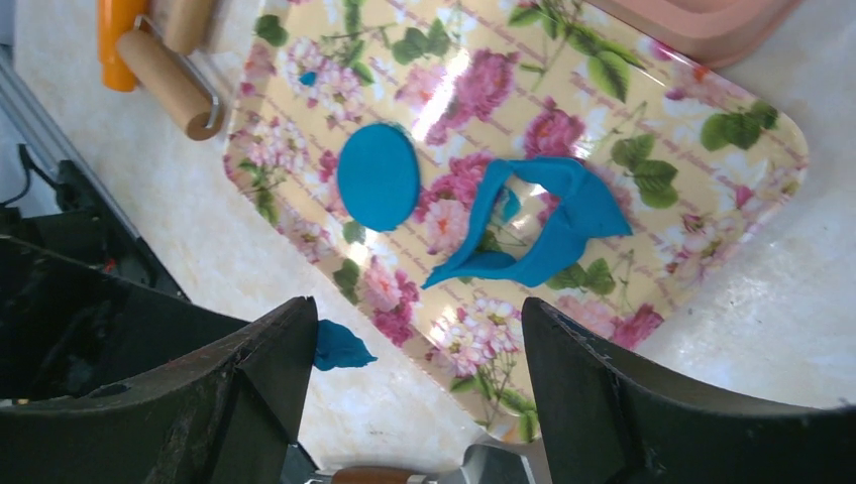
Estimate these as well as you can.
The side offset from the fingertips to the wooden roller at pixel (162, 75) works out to 201 mm to the left.
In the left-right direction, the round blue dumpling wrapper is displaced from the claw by 26 mm to the left.
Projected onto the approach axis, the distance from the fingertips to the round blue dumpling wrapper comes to 128 mm.
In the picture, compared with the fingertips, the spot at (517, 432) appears lower.
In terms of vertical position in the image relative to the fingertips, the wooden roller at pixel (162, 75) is further up.
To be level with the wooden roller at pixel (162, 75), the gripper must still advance 236 mm.
